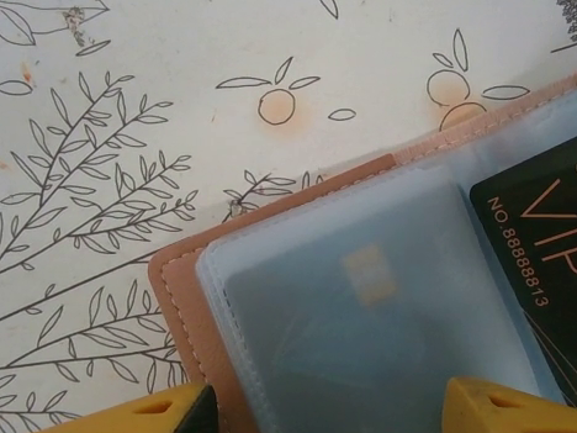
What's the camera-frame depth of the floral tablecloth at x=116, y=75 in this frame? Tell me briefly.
The depth is 11.0 cm.

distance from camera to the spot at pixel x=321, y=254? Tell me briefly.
About 9.5 cm from the camera.

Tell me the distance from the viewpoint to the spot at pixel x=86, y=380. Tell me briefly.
10.3 cm from the camera.

